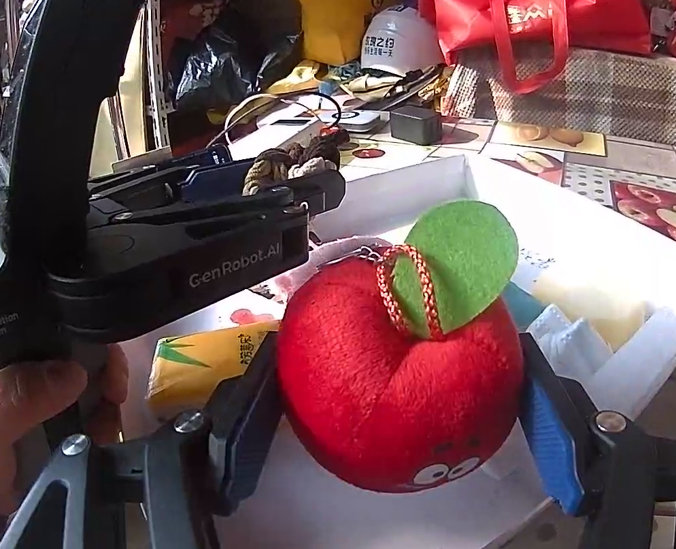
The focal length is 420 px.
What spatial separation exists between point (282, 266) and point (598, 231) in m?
0.224

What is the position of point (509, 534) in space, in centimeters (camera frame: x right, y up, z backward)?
(4.7, -7.9, -10.0)

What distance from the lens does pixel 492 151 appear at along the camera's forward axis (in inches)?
18.67

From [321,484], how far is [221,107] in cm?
102.6

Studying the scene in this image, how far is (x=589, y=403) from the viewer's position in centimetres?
7.9

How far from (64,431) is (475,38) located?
72.8 centimetres

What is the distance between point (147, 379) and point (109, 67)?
0.555 feet

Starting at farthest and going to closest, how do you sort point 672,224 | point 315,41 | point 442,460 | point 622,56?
point 315,41 → point 622,56 → point 672,224 → point 442,460

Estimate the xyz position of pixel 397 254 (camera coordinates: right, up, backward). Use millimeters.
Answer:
(14, 5, -98)

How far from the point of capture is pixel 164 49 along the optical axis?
92.9cm

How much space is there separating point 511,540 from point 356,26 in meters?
0.957

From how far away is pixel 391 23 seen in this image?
77.9cm

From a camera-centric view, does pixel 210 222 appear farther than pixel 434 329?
Yes

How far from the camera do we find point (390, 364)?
9.0 cm

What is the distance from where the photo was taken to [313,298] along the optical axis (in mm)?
103

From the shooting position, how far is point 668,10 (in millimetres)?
493

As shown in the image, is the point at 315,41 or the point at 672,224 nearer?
the point at 672,224

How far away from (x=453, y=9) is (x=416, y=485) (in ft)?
2.427

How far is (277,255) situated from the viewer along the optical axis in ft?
0.425

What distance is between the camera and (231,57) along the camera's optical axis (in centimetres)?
90.4

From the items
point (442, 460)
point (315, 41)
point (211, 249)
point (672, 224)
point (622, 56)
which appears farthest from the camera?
point (315, 41)

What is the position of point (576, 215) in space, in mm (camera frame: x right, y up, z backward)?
(166, 39, -259)

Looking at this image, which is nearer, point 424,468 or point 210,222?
point 424,468
